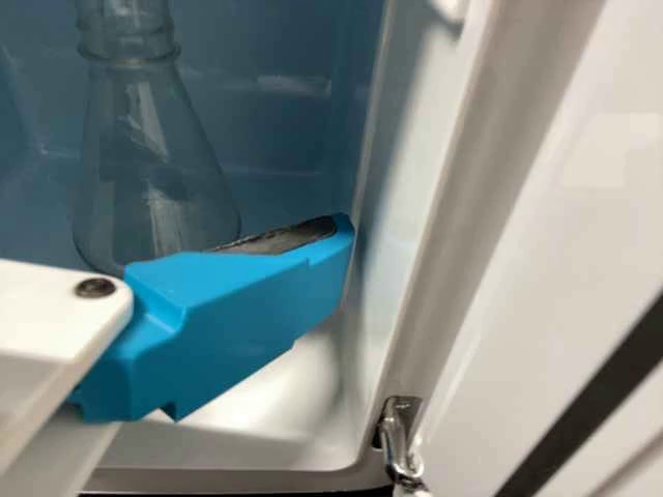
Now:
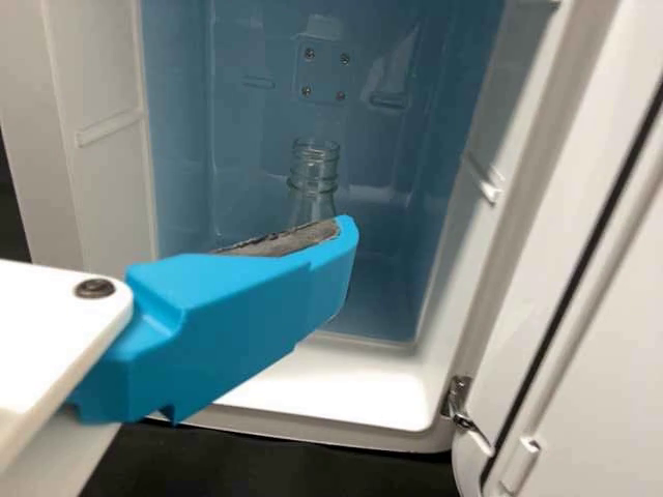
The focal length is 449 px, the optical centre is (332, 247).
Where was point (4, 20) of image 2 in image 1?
out of view
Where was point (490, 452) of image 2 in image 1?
out of view
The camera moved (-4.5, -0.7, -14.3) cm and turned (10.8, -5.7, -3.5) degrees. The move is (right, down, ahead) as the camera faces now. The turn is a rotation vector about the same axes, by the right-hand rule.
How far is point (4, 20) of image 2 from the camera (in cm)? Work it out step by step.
In image 1: out of view, so can't triangulate
Depth ≈ 20.4 cm
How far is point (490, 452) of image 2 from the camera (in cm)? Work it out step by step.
In image 1: out of view, so can't triangulate
Depth ≈ 26.8 cm
